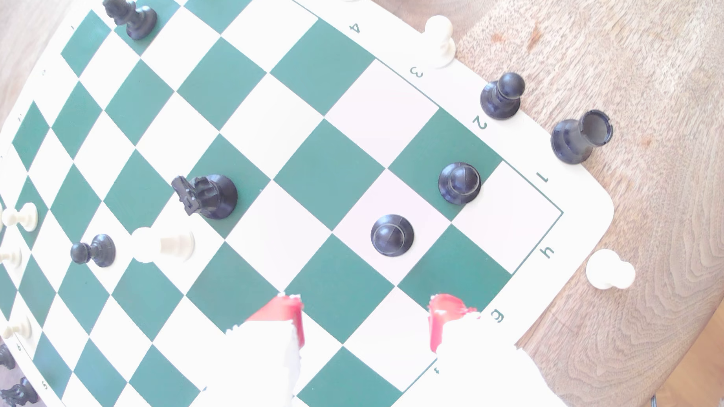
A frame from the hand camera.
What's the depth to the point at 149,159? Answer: 22.6 cm
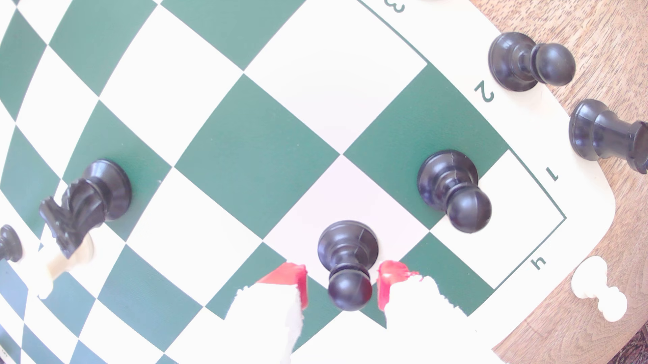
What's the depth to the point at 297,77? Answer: 11.2 cm
